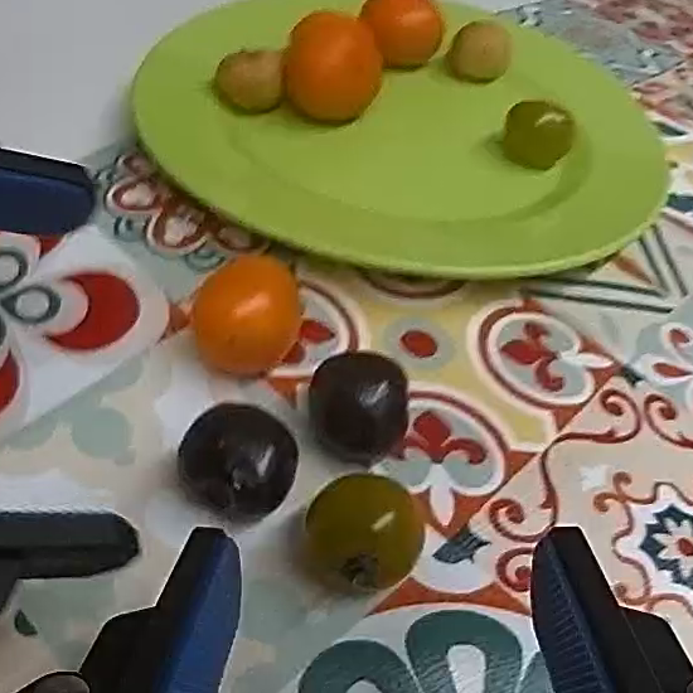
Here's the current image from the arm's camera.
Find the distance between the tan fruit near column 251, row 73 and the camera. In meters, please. 0.293 meters.
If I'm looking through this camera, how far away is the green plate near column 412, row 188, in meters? 0.287 meters.
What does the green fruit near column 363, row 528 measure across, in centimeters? 2.7 centimeters.
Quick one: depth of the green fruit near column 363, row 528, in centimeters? 16.8 centimeters.
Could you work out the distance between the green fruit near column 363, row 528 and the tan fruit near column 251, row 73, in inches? 7.8 inches.
